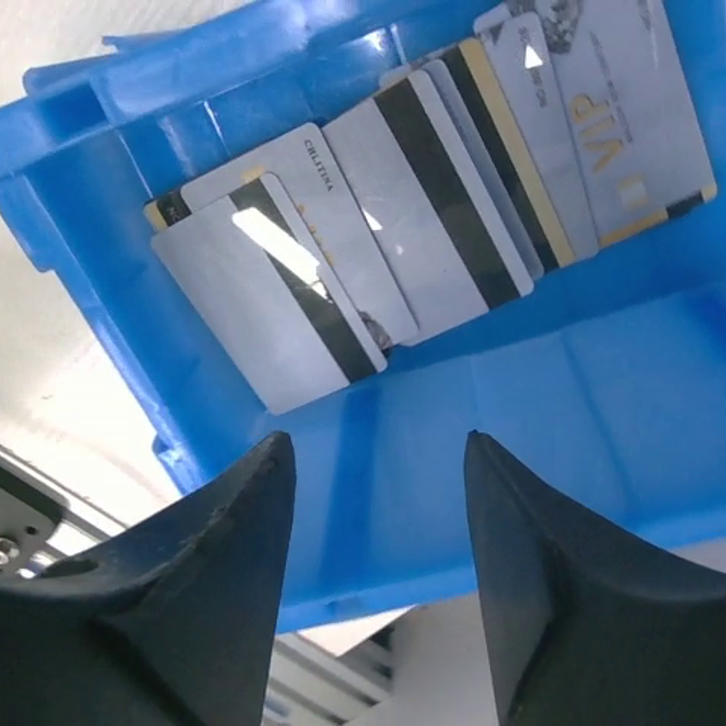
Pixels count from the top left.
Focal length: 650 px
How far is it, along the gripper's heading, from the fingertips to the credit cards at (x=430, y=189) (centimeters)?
The credit cards at (x=430, y=189) is 11.1 cm ahead.
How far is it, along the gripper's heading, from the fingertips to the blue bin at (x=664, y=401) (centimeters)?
The blue bin at (x=664, y=401) is 3.9 cm ahead.
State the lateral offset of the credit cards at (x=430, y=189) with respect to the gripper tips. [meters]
My estimate is 0.019 m right.
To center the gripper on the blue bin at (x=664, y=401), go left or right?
Going by the photo, right.
